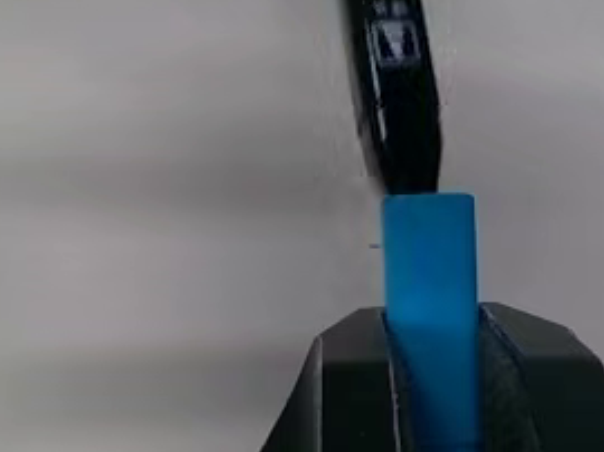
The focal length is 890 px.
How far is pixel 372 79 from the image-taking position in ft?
0.480

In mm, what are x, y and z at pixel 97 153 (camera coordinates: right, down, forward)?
(-44, -15, 190)

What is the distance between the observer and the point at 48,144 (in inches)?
7.36

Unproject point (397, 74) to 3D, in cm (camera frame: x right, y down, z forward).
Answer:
(1.5, -2.4, 14.5)

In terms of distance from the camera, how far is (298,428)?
74 mm

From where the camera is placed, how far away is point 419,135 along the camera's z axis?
0.426 feet

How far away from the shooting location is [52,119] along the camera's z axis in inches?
7.45

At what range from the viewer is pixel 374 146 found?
0.139 metres

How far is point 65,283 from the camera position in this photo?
0.178 metres

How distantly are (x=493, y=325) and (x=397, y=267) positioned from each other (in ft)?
0.040

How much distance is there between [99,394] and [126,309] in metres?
0.018

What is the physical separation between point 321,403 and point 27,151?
128 millimetres

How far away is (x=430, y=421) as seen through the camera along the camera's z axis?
3.65 inches

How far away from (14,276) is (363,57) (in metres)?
0.081

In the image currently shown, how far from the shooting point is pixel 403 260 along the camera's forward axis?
3.77 inches

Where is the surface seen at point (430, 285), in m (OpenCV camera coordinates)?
(0.014, 0.006, 0.095)
